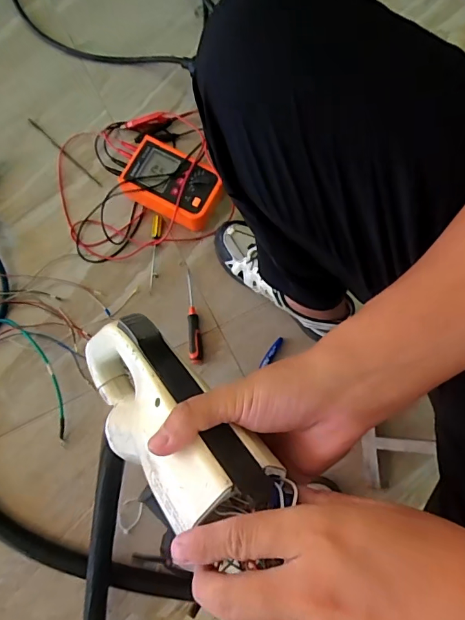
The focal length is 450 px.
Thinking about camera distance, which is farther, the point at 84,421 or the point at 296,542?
the point at 84,421

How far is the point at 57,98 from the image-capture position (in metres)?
0.87

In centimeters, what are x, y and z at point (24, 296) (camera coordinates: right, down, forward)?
(-36.1, -2.3, 77.2)

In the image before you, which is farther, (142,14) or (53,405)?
(142,14)

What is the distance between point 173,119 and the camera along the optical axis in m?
0.84

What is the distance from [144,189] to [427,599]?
0.69 meters

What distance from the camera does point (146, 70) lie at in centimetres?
85.9

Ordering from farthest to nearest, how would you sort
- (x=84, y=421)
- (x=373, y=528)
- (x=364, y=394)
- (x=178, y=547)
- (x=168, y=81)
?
(x=168, y=81) → (x=84, y=421) → (x=364, y=394) → (x=178, y=547) → (x=373, y=528)

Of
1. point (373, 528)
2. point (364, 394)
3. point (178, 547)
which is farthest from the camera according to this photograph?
point (364, 394)

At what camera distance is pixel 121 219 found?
2.821ft

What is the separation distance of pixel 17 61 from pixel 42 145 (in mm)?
177

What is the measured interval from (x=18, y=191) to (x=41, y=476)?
523 millimetres

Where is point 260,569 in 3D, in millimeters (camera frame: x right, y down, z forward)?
(14, 127, 218)

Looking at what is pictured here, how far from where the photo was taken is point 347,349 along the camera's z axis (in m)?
0.26

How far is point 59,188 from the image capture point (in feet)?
2.73

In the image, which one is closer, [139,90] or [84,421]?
[84,421]

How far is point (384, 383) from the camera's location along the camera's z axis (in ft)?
0.86

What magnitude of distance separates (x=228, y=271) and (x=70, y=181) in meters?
0.34

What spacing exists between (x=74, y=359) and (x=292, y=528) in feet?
2.07

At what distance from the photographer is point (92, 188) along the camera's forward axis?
825mm

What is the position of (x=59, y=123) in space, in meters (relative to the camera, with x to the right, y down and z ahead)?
(-0.338, -0.364, 0.871)

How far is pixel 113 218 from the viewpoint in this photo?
0.85 meters

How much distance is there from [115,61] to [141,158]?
0.26m
